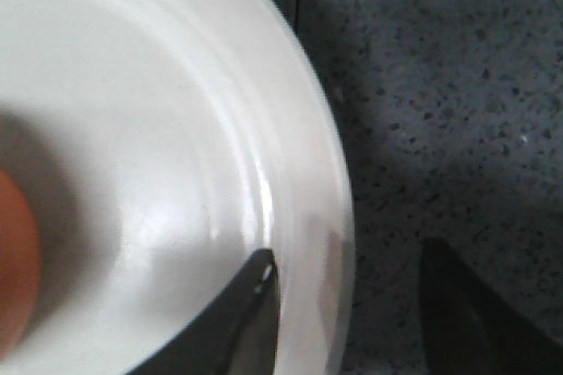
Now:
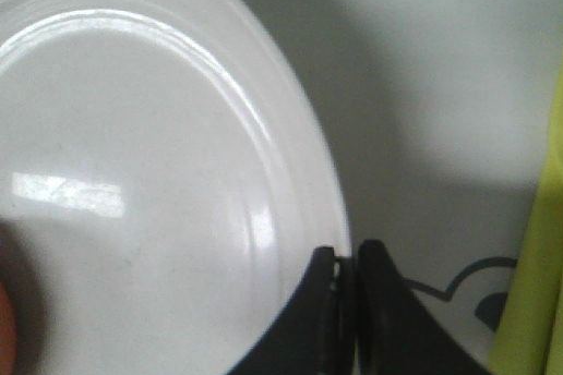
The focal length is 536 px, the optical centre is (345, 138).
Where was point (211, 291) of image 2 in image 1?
out of view
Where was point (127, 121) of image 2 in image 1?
out of view
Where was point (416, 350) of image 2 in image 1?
on the gripper
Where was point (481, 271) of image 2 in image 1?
out of view
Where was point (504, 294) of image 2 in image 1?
out of view
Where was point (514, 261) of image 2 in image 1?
out of view
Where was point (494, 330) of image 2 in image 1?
out of view
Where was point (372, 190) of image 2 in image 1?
out of view
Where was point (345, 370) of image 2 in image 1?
on the gripper
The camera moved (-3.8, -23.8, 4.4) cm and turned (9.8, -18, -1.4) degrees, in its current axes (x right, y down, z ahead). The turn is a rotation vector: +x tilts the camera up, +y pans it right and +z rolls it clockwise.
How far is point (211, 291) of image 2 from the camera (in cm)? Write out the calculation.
Match in image 1: out of view, so can't triangulate
Depth by eye ≈ 15.7 cm
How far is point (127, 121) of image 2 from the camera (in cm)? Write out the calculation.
Match in image 1: out of view, so can't triangulate
Depth by eye ≈ 16.3 cm
